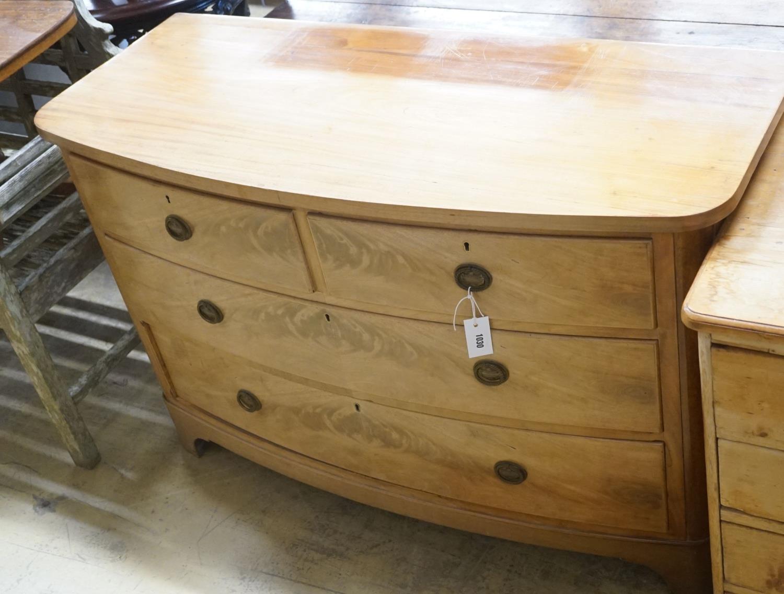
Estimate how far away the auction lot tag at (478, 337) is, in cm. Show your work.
Endpoints: (475, 317), (481, 357)
Actual span ~ 6.0 cm
Apparent span = sqrt((481 - 475)**2 + (357 - 317)**2) = 40 px
Focal length ~ 880 px
Distance = focal length * actual span / apparent span = 880 * 6.0 / 40 = 132.0 cm
